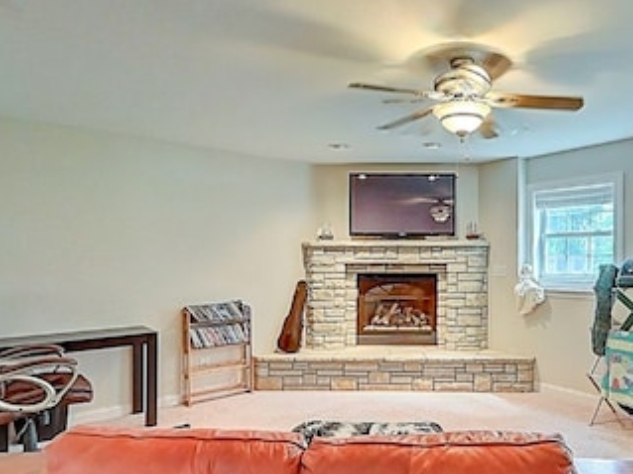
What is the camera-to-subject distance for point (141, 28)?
292 centimetres

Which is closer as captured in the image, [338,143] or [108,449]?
[108,449]

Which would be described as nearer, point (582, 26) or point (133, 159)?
point (582, 26)

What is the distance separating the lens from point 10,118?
495 centimetres

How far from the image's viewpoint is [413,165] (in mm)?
6224

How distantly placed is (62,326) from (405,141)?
316cm

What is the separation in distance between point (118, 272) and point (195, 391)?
4.19ft

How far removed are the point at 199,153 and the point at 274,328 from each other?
1895 mm

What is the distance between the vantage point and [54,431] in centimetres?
446

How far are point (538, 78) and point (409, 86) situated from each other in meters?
0.76

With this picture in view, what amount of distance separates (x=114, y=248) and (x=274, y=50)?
2906 mm

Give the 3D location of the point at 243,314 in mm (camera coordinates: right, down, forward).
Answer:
(-652, 765, 5863)

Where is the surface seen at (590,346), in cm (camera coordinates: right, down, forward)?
(249, 99, 483)

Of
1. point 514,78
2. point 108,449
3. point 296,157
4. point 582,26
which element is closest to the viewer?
point 108,449

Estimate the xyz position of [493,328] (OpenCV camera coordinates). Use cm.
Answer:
(188, 97, 585)

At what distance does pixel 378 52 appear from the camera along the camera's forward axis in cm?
297

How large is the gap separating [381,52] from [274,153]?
10.2 feet

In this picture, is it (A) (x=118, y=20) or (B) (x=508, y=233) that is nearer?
(A) (x=118, y=20)

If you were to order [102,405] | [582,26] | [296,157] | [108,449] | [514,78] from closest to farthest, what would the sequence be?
[108,449] → [582,26] → [514,78] → [102,405] → [296,157]

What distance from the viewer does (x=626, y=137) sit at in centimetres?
459

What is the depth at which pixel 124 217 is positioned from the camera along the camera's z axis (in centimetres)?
543

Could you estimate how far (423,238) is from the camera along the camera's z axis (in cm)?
611

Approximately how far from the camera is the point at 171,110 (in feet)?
14.5
